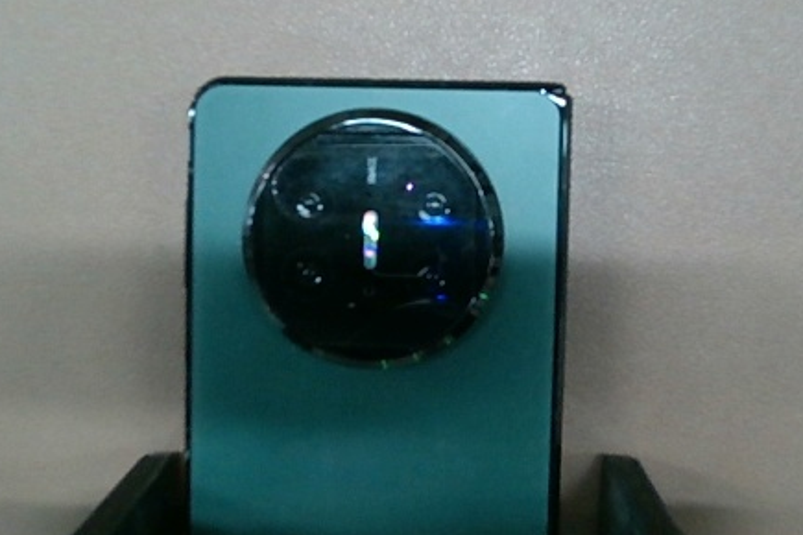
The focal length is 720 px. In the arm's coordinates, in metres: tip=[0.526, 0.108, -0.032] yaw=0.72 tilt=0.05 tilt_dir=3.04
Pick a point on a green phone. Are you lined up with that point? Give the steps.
Green phone: at (375, 491)
Going straight down, the gripper lands at: (391, 473)
Gap right in the picture: about 0.001 m
Gap up in the picture: about 0.011 m (measured parallel to the ground, though from here the point appears below the landing spot)
Picture right, in the arm's axes = (cos(yaw), sin(yaw)) = (cos(0.72), sin(0.72)) = (0.752, 0.659)
Picture up, in the arm's axes = (-sin(yaw), cos(yaw)) = (-0.659, 0.752)
Move = gap right * picture right + gap up * picture up = 0.001 * (0.752, 0.659) + 0.011 * (-0.659, 0.752) = (-0.006, 0.009) m
Target = tip + move = (0.526, 0.108) + (-0.006, 0.009) = (0.520, 0.117) m
Distance to move = sqrt((-0.006)^2 + 0.009^2) = 0.011 m
Lined up (within 0.02 m)? 0.011 < 0.02, so yes
